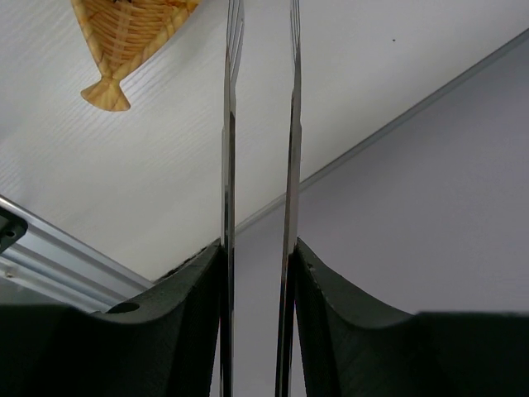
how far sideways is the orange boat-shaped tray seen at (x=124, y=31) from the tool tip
0.093 metres to the left
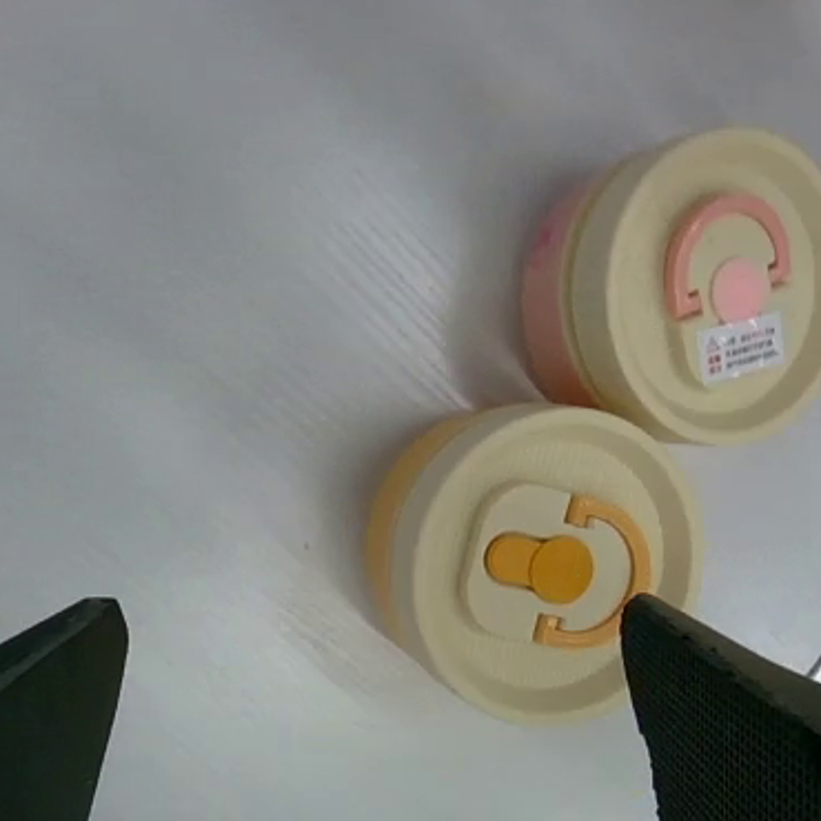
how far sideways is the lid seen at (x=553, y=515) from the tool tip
0.066 metres to the right
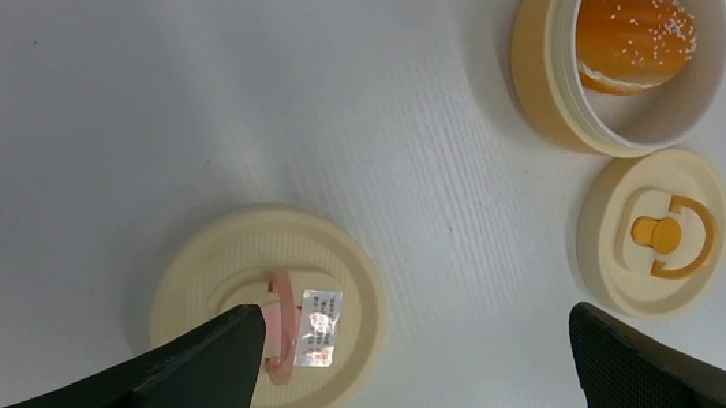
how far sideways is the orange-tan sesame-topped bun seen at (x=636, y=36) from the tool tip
0.111 metres to the right
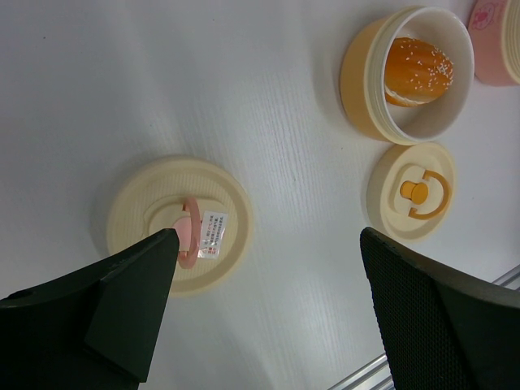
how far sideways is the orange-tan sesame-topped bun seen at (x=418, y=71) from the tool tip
0.123 metres to the right
